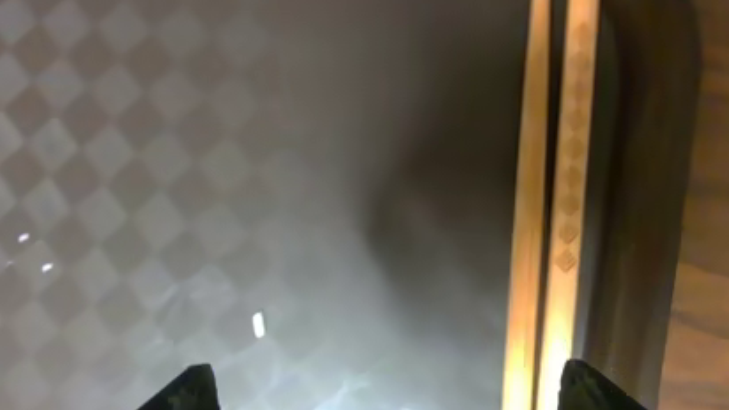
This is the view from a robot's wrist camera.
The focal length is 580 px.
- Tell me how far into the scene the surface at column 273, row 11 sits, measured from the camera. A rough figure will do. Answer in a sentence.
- The surface at column 273, row 11 appears at a camera distance of 16 centimeters.
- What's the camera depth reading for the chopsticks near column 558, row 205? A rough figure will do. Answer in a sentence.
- The chopsticks near column 558, row 205 lies at roughly 15 centimeters from the camera.
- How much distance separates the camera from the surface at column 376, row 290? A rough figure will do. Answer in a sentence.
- From the viewpoint of this photo, the surface at column 376, row 290 is 16 centimeters away.
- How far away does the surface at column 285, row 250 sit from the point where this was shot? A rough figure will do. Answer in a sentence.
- Looking through the camera, the surface at column 285, row 250 is about 16 centimeters away.
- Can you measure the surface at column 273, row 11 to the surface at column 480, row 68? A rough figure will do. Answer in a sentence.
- In the real scene, the surface at column 273, row 11 and the surface at column 480, row 68 are separated by 6 centimeters, point to point.
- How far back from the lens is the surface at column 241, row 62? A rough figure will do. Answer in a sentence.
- The surface at column 241, row 62 appears at a camera distance of 16 centimeters.
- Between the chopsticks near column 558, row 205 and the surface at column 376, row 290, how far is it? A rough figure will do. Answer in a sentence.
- Measured point to point, the surface at column 376, row 290 and the chopsticks near column 558, row 205 are 5 centimeters apart.
